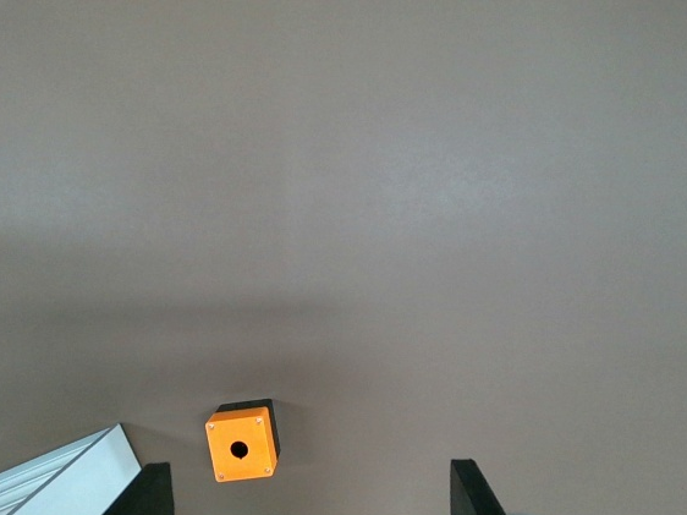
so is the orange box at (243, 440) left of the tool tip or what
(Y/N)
Y
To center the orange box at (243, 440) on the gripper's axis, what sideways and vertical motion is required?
10.5 cm left / 16.3 cm down
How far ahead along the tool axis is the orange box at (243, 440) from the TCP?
about 39.4 cm
